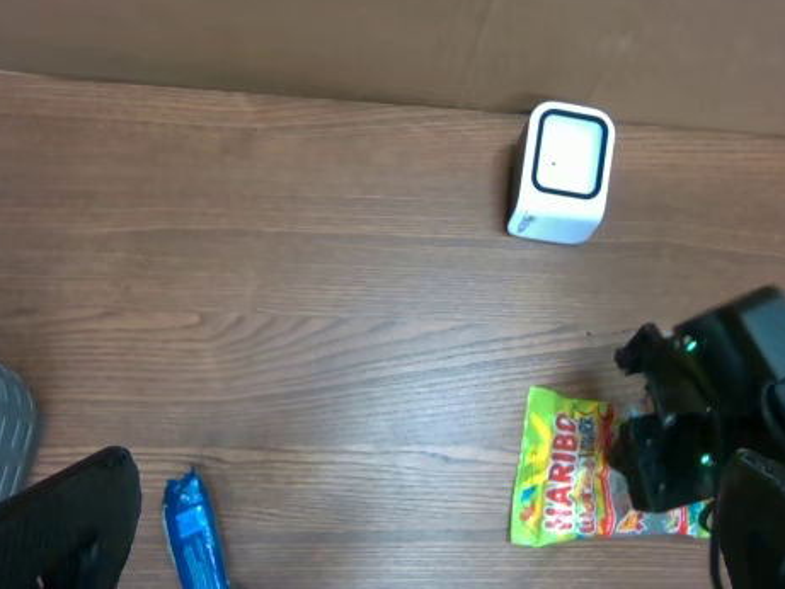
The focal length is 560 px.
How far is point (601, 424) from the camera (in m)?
0.543
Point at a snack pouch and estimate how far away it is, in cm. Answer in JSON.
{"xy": [574, 503], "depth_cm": 51.3}
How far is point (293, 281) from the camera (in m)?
0.548
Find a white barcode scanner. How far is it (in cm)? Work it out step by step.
Pixel: (566, 143)
Endpoints: (551, 240), (571, 104)
Size in pixels = sqrt((571 - 551)**2 + (240 - 104)**2) = 137 px
Real size ~ 13.8 cm
Distance from the camera = focal length * real size / size in pixels = 560 * 13.8 / 137 = 56.4 cm
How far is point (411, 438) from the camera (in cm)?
51.6
